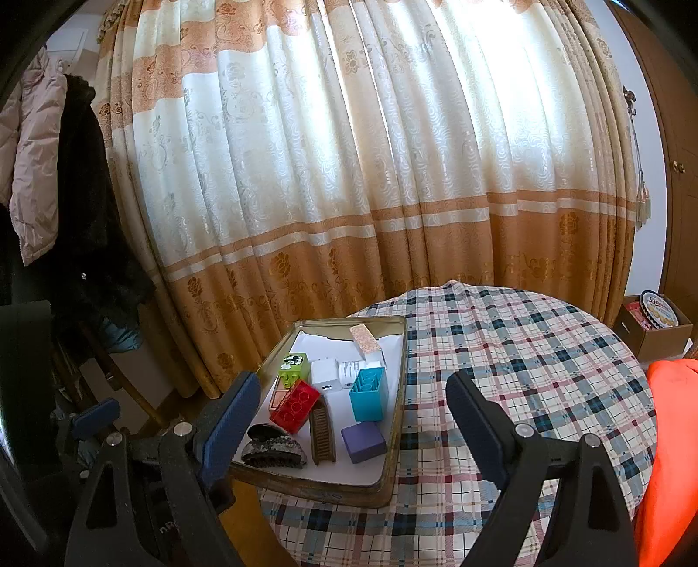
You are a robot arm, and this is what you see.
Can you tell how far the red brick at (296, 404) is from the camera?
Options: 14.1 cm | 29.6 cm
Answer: 29.6 cm
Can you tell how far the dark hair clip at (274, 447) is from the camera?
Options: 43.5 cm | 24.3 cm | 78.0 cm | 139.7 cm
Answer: 24.3 cm
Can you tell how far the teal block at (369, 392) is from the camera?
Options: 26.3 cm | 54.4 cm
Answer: 26.3 cm
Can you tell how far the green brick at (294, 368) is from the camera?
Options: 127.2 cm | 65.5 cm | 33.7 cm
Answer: 33.7 cm
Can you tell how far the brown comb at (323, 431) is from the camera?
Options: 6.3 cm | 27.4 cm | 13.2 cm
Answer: 27.4 cm
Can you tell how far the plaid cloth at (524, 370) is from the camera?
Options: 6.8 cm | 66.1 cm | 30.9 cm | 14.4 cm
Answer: 30.9 cm
